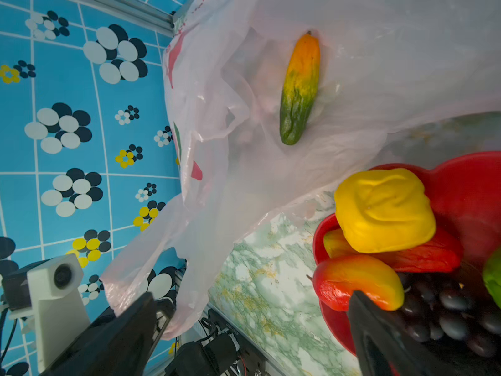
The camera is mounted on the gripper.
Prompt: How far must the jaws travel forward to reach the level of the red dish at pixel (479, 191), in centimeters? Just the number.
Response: 9.5

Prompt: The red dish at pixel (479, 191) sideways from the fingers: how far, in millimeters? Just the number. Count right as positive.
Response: 196

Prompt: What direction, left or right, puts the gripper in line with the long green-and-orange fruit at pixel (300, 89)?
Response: right

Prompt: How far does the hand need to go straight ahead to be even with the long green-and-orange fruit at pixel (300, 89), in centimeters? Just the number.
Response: 22.3

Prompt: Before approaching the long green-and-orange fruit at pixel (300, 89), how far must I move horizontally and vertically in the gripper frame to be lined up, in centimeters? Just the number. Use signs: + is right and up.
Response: 6.5, 6.9

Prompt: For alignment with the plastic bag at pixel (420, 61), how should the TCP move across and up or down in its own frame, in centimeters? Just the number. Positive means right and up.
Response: 17.7, 9.7

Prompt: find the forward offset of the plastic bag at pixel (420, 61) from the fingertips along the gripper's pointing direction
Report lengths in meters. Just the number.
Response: 0.184

